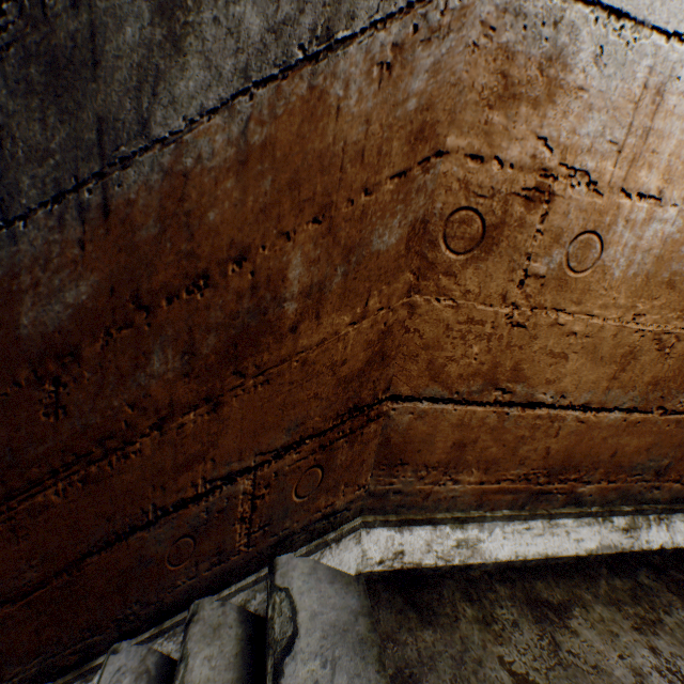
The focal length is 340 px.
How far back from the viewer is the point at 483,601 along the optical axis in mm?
1111

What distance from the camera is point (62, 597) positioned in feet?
3.39

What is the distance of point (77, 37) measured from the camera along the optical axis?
0.60 meters

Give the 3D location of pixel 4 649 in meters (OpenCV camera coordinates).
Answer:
(-1.05, 0.95, 1.06)

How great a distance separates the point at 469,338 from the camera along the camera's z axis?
979 mm

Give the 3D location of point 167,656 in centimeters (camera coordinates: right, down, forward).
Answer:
(-57, 103, 112)

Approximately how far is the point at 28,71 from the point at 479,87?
0.88 m

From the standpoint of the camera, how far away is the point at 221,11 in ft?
2.06

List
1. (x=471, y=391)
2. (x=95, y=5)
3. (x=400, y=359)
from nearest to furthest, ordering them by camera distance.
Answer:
1. (x=95, y=5)
2. (x=400, y=359)
3. (x=471, y=391)

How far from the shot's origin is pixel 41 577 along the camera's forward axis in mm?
993

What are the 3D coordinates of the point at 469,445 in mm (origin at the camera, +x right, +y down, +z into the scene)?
(420, 339, 1125)

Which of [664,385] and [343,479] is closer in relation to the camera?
[343,479]

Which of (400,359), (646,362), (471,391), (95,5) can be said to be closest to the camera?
(95,5)

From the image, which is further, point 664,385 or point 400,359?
point 664,385

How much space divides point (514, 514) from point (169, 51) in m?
1.64

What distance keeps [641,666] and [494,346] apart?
1.03 meters

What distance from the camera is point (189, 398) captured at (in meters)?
0.88

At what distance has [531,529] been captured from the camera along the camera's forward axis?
1283 millimetres

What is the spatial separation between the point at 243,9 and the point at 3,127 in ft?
1.61

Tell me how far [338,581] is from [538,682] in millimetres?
586

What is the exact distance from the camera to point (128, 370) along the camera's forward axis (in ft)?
2.72

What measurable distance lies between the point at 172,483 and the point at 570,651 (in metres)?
1.26

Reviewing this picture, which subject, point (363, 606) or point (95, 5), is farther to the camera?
point (363, 606)
